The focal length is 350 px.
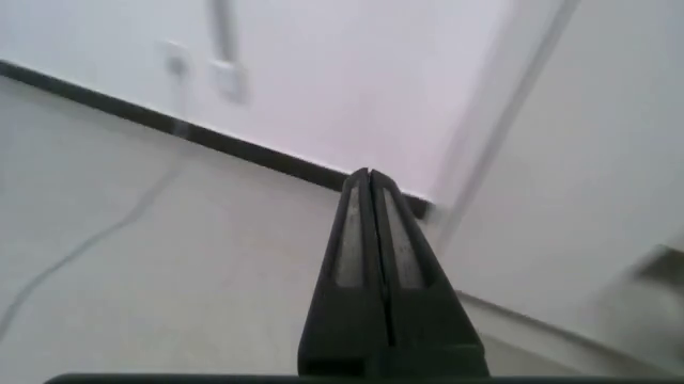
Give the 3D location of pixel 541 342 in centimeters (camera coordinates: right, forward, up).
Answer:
(49.0, 82.2, -35.1)

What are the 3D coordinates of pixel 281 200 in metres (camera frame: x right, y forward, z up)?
(-0.165, 1.013, -0.008)

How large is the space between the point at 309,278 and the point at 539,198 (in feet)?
1.760

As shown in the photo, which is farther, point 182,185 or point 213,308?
point 182,185

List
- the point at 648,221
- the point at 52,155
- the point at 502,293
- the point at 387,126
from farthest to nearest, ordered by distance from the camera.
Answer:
the point at 52,155 → the point at 387,126 → the point at 502,293 → the point at 648,221

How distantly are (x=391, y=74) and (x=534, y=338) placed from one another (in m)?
0.715

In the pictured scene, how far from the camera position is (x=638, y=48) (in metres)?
0.354

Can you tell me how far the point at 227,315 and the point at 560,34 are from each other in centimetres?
81.0

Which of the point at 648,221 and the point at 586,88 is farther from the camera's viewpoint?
the point at 648,221

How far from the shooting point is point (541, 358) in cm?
80.1

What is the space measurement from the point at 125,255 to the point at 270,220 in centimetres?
38.3

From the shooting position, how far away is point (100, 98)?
3.742 feet

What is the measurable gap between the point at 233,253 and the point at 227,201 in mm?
175

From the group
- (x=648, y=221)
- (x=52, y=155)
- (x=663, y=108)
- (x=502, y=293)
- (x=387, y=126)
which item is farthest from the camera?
(x=52, y=155)

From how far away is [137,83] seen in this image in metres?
1.048

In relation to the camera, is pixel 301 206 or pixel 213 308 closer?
pixel 213 308

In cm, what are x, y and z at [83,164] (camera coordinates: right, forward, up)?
(-79.2, 107.1, 10.2)

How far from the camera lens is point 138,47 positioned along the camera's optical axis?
3.117 feet

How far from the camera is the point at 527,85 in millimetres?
412

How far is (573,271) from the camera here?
599 millimetres

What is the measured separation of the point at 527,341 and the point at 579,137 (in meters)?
0.595

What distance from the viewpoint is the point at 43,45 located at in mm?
1066

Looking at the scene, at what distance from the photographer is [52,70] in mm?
1136
